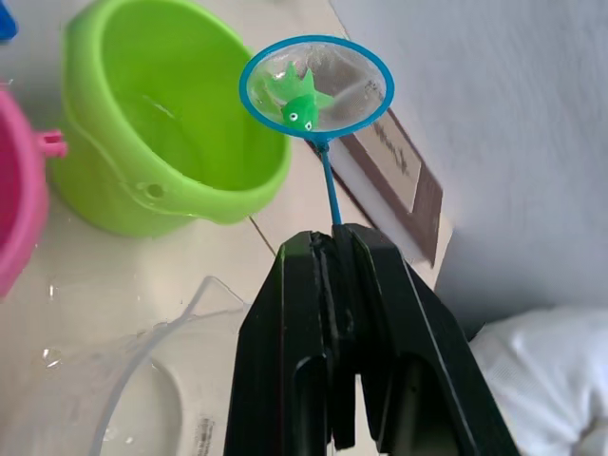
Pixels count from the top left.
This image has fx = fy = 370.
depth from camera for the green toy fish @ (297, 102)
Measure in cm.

18.1 cm

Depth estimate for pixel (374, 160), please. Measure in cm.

46.1 cm

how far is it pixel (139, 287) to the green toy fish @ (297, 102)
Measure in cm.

15.2 cm

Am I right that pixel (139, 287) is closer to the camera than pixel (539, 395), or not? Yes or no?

Yes

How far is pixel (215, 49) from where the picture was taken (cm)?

22.0 cm

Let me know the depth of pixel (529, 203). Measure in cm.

63.6 cm

